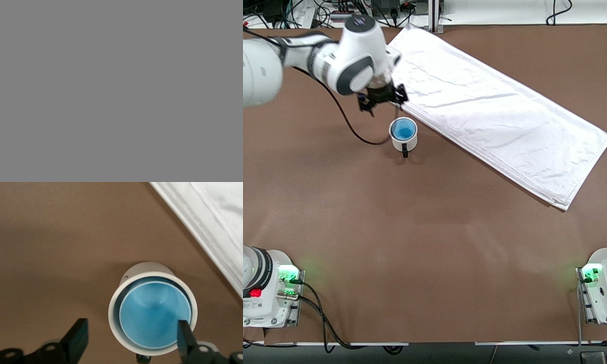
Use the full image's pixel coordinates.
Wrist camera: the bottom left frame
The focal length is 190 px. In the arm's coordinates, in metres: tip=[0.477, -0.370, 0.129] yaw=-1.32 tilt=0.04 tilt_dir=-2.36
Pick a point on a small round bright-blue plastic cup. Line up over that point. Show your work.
Small round bright-blue plastic cup: pixel (153, 314)
Where the gripper would land: (135, 293)
Gap right in the image ~ 0.023 m
Gap up in the image ~ -0.027 m
Image right, in the arm's axes = (cos(yaw), sin(yaw)) = (cos(-1.32), sin(-1.32)) = (0.248, -0.969)
Image up, in the arm's axes = (-sin(yaw), cos(yaw)) = (0.969, 0.248)
Move = gap right * image right + gap up * image up = 0.023 * (0.248, -0.969) + (-0.027) * (0.969, 0.248) = (-0.020, -0.029) m
Goal = tip + move = (0.477, -0.370) + (-0.020, -0.029) = (0.457, -0.399) m
Distance to move = sqrt((-0.020)**2 + (-0.029)**2) = 0.035 m
Already lined up (within 0.02 m)? 0.035 >= 0.02, so no
